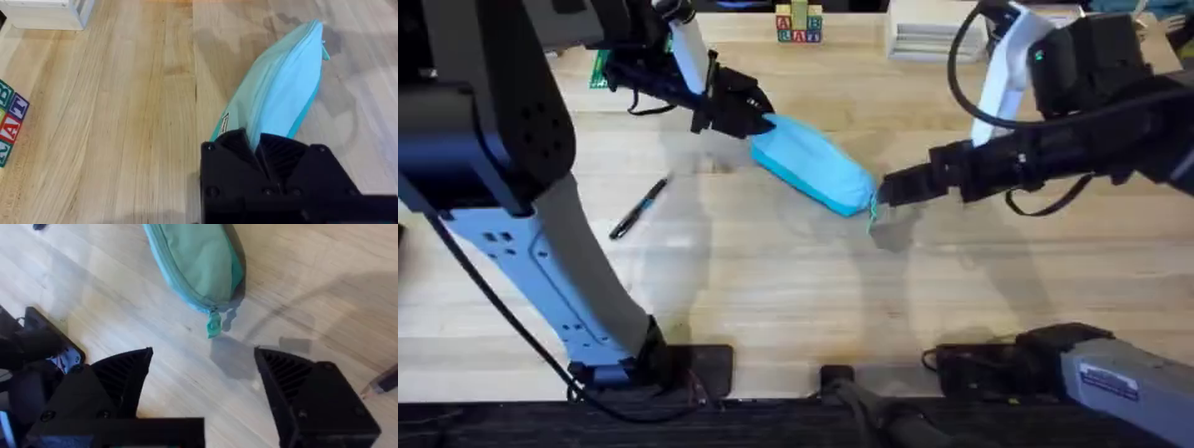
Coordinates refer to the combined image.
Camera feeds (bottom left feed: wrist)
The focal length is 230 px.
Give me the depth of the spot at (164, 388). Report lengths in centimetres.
Maybe 35.7 cm.
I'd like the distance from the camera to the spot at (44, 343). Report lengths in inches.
It's 17.2 in away.
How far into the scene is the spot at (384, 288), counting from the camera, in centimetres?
Depth: 21.0 cm.
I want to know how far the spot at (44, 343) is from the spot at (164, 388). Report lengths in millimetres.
The distance is about 266 mm.
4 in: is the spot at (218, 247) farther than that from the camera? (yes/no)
yes
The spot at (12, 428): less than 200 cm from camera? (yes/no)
yes
